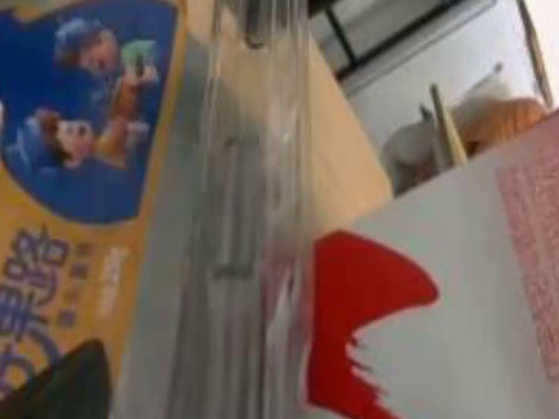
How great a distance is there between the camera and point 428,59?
326.9cm

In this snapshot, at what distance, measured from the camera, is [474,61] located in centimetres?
323.1

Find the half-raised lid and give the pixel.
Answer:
[69,231]

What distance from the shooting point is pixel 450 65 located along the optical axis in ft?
10.680

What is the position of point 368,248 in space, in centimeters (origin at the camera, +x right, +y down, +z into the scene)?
(4.9, 1.6, 38.3)

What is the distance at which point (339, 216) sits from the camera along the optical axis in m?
0.605

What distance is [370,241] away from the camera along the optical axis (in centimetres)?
38.4

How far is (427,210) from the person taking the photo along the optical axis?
0.374m

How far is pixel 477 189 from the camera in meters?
0.364

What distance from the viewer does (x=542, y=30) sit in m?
3.133

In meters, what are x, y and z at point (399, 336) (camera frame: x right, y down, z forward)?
(0.061, 0.048, 0.349)
